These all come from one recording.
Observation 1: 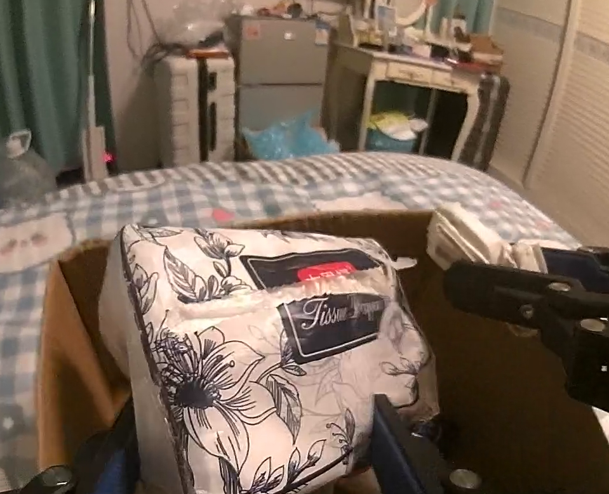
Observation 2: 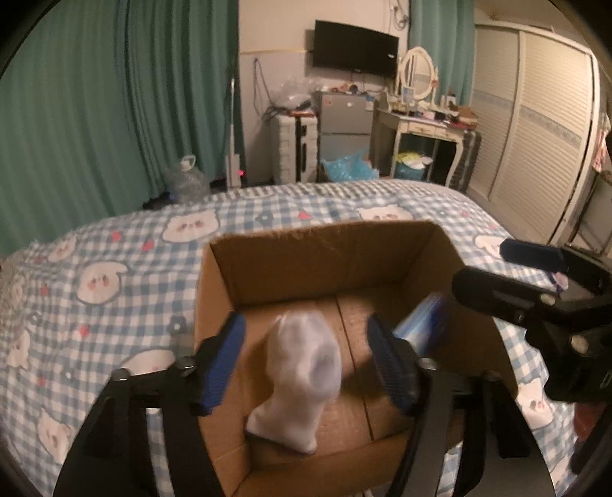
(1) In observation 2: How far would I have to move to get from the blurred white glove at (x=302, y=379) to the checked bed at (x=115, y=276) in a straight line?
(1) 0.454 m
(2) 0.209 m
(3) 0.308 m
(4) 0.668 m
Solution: 3
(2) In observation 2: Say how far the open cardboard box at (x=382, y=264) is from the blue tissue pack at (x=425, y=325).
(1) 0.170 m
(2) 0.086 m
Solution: 2
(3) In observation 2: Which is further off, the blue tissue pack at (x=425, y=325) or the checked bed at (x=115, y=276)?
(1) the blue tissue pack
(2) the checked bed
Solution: 2
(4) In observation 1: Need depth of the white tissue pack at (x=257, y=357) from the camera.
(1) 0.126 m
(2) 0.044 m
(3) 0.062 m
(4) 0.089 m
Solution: 4
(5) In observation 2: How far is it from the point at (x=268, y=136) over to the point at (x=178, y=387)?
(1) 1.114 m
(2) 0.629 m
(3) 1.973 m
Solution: 3
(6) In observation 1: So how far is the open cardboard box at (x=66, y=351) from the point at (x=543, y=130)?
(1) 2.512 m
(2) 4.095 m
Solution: 1
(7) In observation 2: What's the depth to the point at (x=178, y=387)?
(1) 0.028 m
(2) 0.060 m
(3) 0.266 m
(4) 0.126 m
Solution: 2
